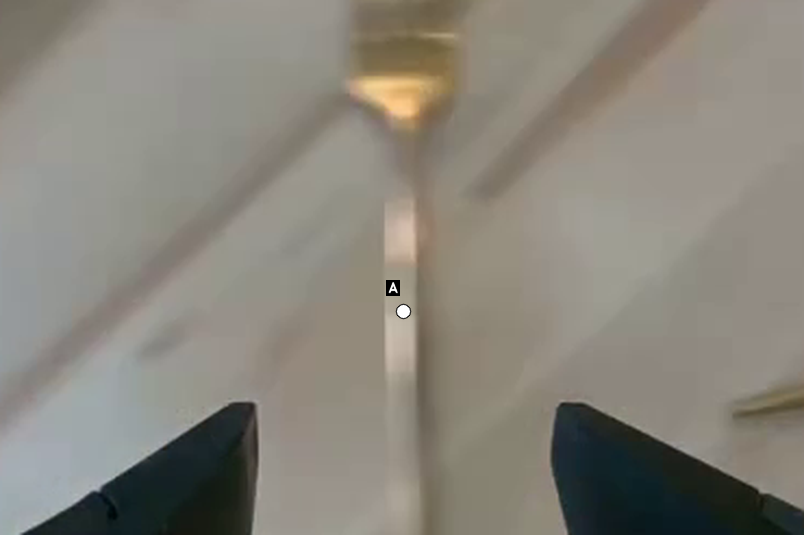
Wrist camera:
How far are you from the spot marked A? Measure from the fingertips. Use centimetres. 8.9
